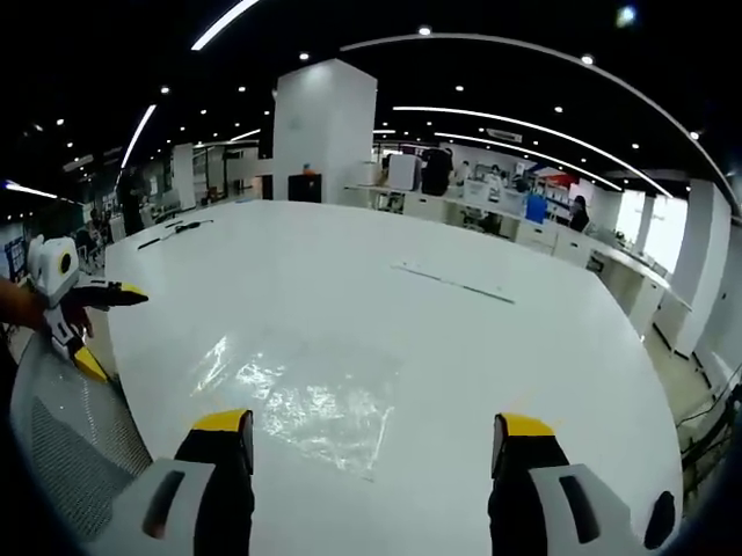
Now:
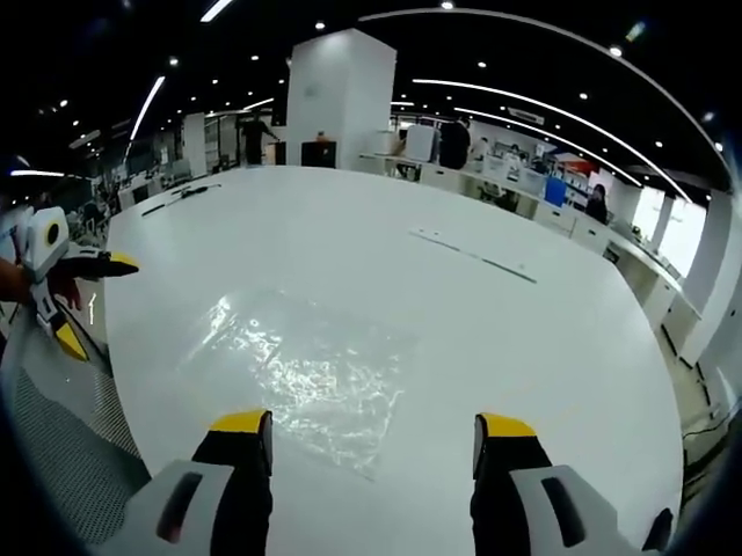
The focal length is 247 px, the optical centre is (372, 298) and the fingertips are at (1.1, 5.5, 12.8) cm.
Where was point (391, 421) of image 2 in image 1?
[385, 433]
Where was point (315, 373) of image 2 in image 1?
[315, 395]
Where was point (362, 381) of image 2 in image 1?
[356, 400]
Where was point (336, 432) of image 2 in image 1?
[337, 443]
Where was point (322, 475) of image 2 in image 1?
[326, 480]
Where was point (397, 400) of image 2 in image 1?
[388, 415]
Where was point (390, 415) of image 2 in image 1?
[383, 428]
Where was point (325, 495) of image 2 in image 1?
[330, 496]
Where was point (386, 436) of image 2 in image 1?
[381, 446]
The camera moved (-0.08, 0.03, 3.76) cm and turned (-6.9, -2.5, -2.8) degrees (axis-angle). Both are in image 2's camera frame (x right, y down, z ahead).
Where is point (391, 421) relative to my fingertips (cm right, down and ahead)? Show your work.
Same point in image 1: (385, 433)
Lens distortion: too large to triangulate
Estimated depth ≈ 19.3 cm
Right of the camera ≈ 1.7 cm
Down from the camera ≈ 10.5 cm
Offset = (right, down, depth) - fingertips = (1.7, 10.5, 19.3) - (1.1, 5.5, 12.8) = (0.6, 5.0, 6.5) cm
Between the fingers? no
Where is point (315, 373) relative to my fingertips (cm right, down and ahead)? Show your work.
Same point in image 1: (315, 395)
Lens distortion: too large to triangulate
Estimated depth ≈ 22.6 cm
Right of the camera ≈ -5.4 cm
Down from the camera ≈ 7.2 cm
Offset = (right, down, depth) - fingertips = (-5.4, 7.2, 22.6) - (1.1, 5.5, 12.8) = (-6.5, 1.7, 9.8) cm
Between the fingers? no
